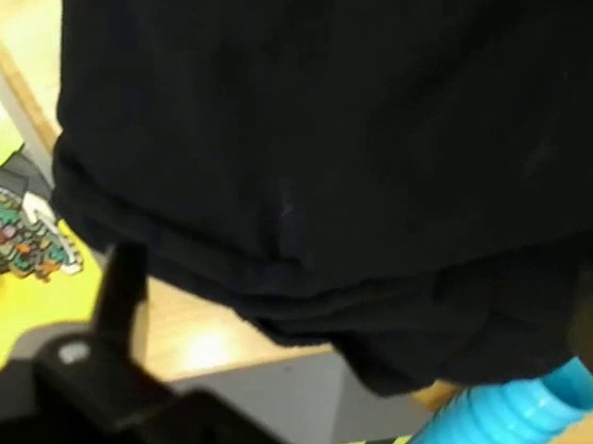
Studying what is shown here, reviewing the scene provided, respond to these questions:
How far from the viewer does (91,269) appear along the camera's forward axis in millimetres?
379

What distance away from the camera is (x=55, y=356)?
11.0cm

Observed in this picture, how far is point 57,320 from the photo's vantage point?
0.400m

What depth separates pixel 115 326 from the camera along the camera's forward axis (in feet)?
0.403

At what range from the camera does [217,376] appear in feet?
1.336

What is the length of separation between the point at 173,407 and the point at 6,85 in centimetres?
29.6

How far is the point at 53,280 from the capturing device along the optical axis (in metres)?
0.387

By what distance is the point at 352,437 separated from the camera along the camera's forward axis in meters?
0.420

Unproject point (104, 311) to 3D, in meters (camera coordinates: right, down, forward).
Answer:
(-0.032, 0.015, 0.127)

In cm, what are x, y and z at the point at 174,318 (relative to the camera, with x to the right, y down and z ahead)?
(-6.2, 4.9, 38.9)

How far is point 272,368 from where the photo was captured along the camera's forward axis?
0.403 m

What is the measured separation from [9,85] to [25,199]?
0.056 metres
